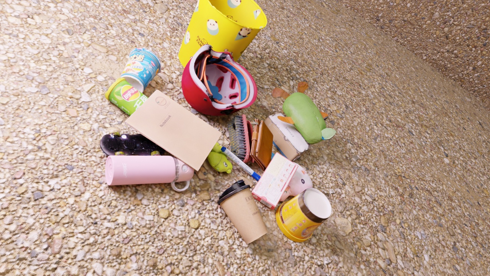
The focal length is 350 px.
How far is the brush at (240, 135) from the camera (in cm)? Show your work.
Edge pixels: (238, 115), (244, 162)
Actual size across the view ≈ 14.1 cm
Apparent size = √((244 - 238)² + (162 - 115)²) = 47 px
Distance from the camera = focal length × actual size / apparent size = 350 × 14.1 / 47 = 105.0 cm
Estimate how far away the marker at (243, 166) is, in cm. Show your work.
Edge pixels: (221, 147), (259, 179)
Actual size across the view ≈ 14.0 cm
Apparent size = √((259 - 221)² + (179 - 147)²) = 50 px
Distance from the camera = focal length × actual size / apparent size = 350 × 14.0 / 50 = 98.0 cm
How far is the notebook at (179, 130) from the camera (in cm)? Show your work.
Edge pixels: (139, 106), (209, 153)
Actual size across the view ≈ 21.0 cm
Apparent size = √((209 - 139)² + (153 - 106)²) = 84 px
Distance from the camera = focal length × actual size / apparent size = 350 × 21.0 / 84 = 87.5 cm
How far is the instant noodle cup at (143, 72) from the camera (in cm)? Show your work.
Edge pixels: (152, 52), (129, 83)
Actual size across the view ≈ 10.9 cm
Apparent size = √((152 - 129)² + (83 - 52)²) = 39 px
Distance from the camera = focal length × actual size / apparent size = 350 × 10.9 / 39 = 97.8 cm
